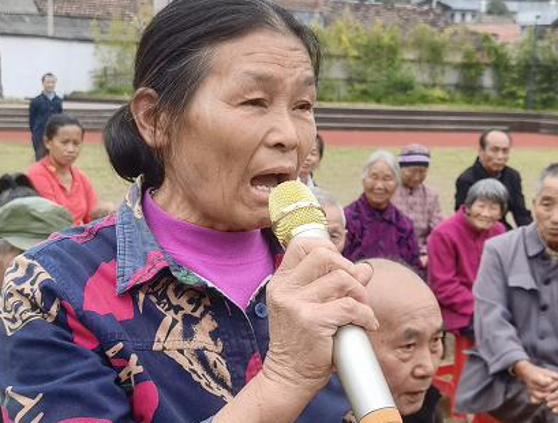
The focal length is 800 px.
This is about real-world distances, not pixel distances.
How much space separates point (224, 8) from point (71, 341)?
1.75 ft

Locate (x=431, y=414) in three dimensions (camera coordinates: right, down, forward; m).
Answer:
(0.46, 0.61, 2.46)

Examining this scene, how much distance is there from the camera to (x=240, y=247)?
130cm

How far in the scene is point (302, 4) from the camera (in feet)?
137

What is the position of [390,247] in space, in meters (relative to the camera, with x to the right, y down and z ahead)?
(0.74, 0.24, 5.28)

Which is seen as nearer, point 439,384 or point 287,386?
point 287,386

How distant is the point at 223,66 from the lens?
1.17 metres

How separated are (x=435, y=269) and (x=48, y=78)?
371 inches

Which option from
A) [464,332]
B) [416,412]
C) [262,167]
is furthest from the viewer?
[464,332]

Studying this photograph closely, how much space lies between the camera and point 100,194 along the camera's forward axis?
11.1m

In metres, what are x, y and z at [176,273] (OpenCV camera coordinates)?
(-0.15, 0.09, 1.16)

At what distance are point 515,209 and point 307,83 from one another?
5987 mm

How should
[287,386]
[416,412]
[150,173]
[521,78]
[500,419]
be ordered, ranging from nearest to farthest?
[287,386] → [150,173] → [416,412] → [500,419] → [521,78]

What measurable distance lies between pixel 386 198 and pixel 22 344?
14.5 ft

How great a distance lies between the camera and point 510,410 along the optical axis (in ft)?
11.7

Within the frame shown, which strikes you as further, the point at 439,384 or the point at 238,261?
the point at 439,384

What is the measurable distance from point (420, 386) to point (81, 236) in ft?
4.63

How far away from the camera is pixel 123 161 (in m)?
1.41

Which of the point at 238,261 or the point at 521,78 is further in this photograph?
the point at 521,78

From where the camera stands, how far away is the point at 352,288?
3.16 feet

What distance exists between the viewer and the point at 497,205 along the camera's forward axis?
5152mm

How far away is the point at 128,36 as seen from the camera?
108 feet

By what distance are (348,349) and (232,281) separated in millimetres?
347
